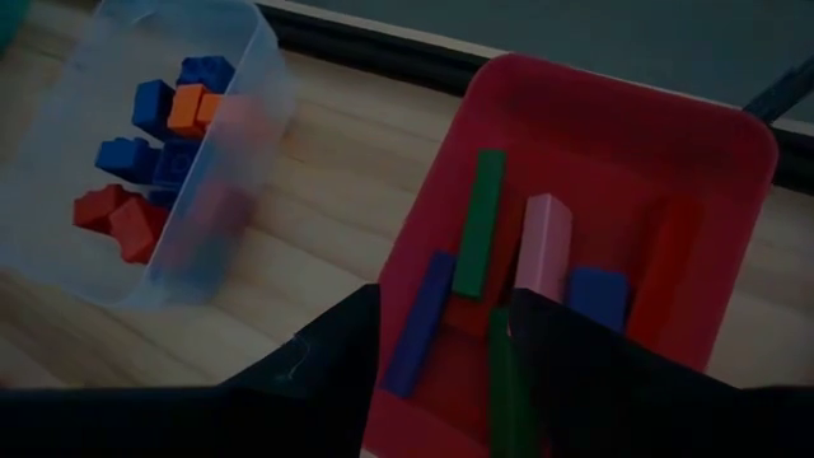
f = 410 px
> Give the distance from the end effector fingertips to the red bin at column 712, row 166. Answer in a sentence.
Distance is 16cm.
